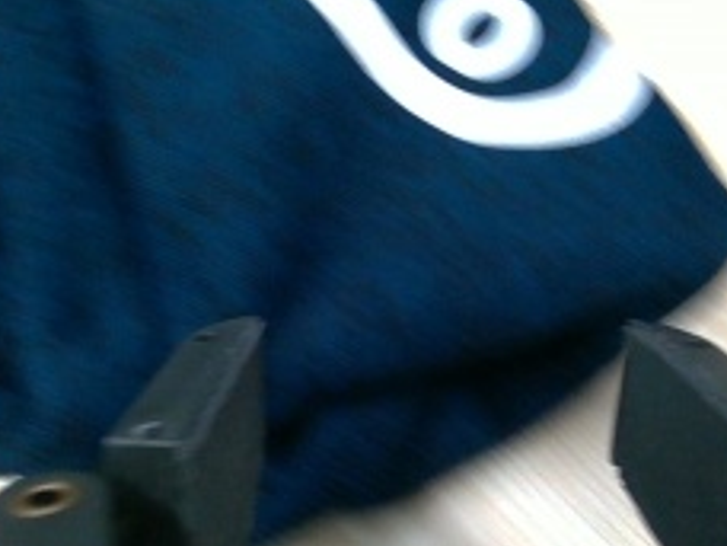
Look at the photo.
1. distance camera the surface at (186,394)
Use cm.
Around 7.6 centimetres
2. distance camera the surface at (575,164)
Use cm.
Around 13.4 centimetres
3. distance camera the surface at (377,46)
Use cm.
Around 15.1 centimetres
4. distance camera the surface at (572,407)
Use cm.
Around 15.3 centimetres
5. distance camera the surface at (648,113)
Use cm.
Around 14.6 centimetres
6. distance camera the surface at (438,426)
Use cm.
Around 13.3 centimetres
